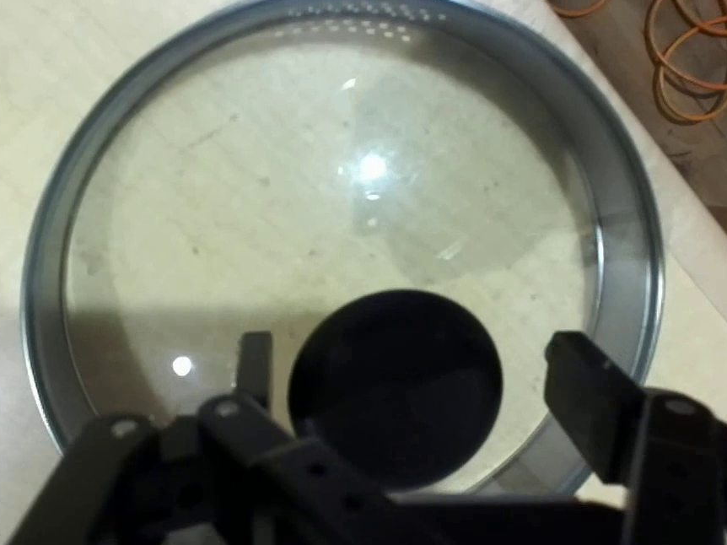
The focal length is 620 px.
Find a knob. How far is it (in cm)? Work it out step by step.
Location: (399, 385)
Endpoints: (315, 330), (486, 437)
Size in the image = sqrt((486 - 315)^2 + (437 - 330)^2) = 202 px
True size ≈ 5.2 cm
Depth = focal length * true size / size in the image = 620 * 5.2 / 202 = 16.0 cm
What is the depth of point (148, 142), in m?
0.213
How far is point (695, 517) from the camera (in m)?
0.084
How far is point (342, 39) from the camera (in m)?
0.212
